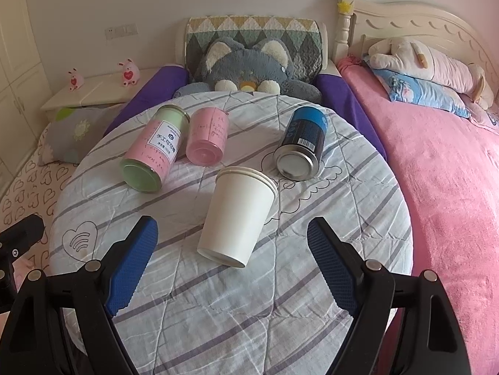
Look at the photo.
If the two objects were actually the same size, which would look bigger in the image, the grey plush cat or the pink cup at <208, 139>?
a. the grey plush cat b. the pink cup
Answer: b
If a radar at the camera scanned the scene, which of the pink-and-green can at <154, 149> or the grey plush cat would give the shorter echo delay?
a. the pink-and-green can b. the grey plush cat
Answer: a
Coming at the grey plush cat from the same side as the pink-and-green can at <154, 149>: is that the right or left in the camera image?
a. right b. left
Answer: b
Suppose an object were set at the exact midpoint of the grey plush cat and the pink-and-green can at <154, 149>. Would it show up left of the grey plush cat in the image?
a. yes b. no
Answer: a
